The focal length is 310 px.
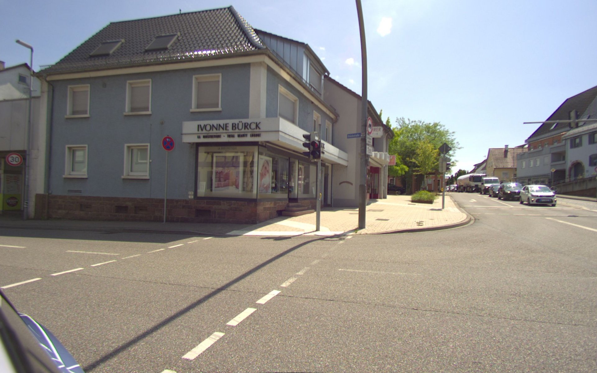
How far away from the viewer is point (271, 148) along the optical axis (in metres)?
12.3

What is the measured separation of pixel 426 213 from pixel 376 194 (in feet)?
29.1

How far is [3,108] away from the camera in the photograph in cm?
1573

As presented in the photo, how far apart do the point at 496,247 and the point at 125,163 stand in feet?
45.4

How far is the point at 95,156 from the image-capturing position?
14.0 meters

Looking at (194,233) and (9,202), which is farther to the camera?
(9,202)

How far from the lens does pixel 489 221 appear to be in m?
13.6

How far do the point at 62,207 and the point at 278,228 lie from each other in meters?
10.7

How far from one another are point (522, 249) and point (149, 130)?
44.2 feet

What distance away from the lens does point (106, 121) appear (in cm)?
1383

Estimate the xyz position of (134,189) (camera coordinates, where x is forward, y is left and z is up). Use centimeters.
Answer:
(1333, 686, -19)

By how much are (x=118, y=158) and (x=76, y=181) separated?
256 centimetres

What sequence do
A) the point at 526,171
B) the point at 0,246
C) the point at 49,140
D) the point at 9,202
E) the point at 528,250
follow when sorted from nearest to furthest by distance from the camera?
the point at 528,250
the point at 0,246
the point at 49,140
the point at 9,202
the point at 526,171

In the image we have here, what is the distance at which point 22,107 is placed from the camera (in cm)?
1537

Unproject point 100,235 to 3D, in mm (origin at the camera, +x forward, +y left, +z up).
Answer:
(10231, 6386, -1613)

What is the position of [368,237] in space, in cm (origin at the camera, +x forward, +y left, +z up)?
(926, -223, -151)

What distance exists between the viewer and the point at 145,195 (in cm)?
1316

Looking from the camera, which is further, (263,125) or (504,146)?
(504,146)

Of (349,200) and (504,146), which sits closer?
(349,200)

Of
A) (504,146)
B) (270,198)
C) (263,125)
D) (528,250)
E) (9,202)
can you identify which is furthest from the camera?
(504,146)

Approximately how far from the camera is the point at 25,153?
52.3 ft

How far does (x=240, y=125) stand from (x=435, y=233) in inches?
299

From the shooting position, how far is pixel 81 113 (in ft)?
47.2
